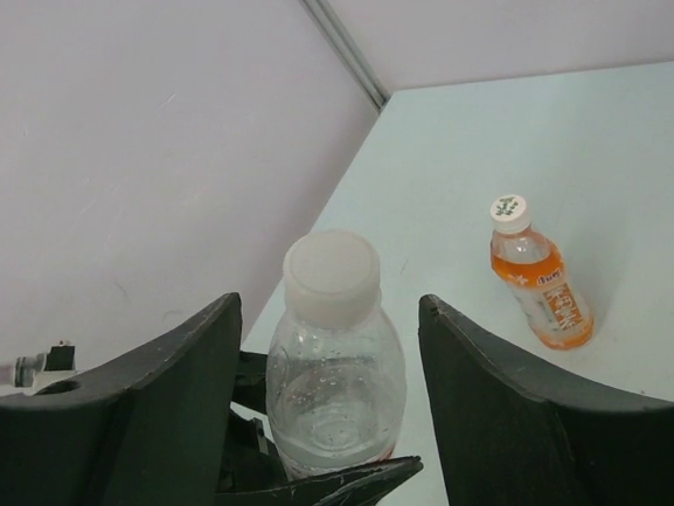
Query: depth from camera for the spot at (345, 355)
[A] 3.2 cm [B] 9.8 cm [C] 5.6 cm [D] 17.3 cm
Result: D
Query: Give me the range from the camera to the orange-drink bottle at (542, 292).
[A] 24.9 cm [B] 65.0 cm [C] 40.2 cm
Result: C
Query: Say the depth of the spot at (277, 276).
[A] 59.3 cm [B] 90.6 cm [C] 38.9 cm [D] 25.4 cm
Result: B
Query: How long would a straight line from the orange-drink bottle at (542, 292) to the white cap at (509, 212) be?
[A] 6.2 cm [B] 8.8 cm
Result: B
